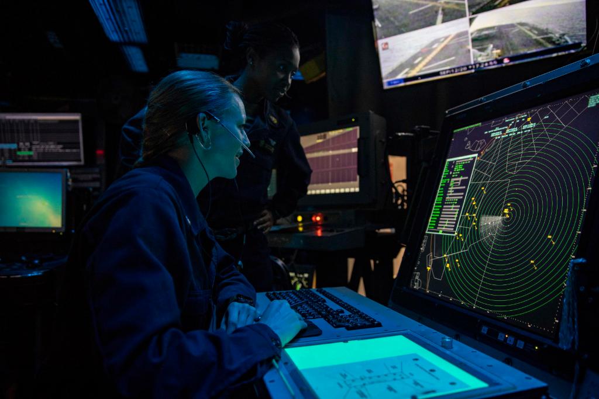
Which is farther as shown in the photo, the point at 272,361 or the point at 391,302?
the point at 391,302

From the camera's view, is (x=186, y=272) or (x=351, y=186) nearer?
(x=186, y=272)

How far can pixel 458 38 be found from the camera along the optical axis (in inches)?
71.5

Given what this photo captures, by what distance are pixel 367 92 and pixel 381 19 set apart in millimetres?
644

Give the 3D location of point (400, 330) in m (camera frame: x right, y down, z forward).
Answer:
(0.19, 0.24, 0.72)

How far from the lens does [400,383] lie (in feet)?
1.72

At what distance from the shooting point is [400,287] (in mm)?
969

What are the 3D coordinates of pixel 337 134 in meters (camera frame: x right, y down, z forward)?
(0.23, -0.39, 2.37)

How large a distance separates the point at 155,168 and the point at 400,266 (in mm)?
631

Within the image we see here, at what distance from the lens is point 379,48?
2098 mm

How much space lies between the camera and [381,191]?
219 centimetres

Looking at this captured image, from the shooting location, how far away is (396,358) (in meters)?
0.60

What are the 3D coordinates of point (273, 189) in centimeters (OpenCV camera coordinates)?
(-18, -7, 265)

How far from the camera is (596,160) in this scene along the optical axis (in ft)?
2.02

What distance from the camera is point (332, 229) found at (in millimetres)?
2047

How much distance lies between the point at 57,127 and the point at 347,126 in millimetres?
2788

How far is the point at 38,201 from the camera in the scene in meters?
3.10

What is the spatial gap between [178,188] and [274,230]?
1367 mm

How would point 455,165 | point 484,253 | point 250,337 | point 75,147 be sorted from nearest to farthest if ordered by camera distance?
point 250,337 → point 484,253 → point 455,165 → point 75,147

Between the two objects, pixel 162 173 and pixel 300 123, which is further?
pixel 300 123

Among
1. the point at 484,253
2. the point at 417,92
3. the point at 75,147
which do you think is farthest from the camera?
the point at 75,147

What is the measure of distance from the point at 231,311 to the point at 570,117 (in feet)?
2.50

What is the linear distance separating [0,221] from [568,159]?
3.68m
